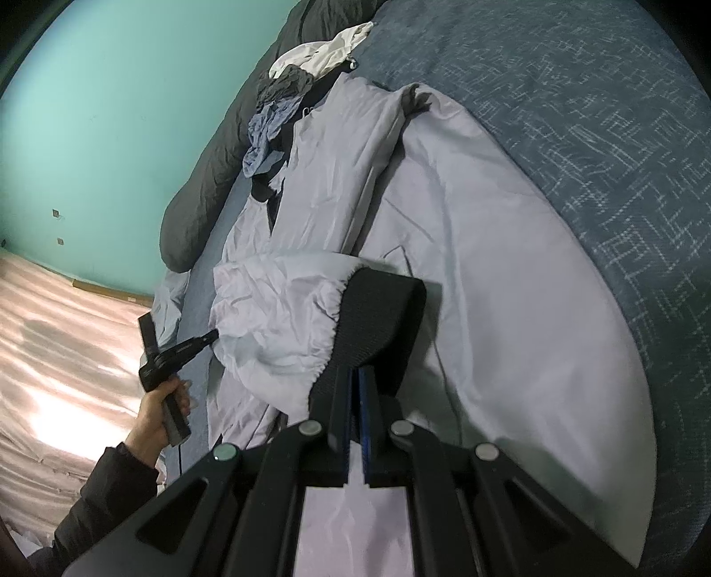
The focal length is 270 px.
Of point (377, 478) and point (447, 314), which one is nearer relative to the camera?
point (377, 478)

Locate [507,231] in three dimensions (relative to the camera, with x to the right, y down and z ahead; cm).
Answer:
(6.5, -3.1, 9.9)

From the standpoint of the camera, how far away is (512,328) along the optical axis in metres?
0.089

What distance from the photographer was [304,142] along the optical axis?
0.351 m

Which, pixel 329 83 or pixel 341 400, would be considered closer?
pixel 341 400

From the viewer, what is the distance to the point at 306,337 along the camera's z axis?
0.591 ft

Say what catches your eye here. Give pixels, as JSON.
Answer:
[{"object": "black elastic band", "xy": [382, 310]}, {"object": "dark sleeve", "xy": [102, 493]}]

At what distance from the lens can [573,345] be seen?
0.226 feet

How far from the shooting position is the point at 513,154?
12.3cm

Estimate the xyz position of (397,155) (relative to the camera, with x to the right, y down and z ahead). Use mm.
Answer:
(36, -124, 200)

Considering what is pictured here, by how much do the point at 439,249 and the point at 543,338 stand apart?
0.266ft

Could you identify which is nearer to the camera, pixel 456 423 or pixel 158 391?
pixel 456 423

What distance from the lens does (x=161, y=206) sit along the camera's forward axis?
3.806ft

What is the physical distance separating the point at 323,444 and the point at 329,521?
9.5 cm

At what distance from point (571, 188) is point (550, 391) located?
0.301ft

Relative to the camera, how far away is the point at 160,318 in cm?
128.6

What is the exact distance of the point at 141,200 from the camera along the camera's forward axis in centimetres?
109.0

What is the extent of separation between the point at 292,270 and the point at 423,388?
124 millimetres
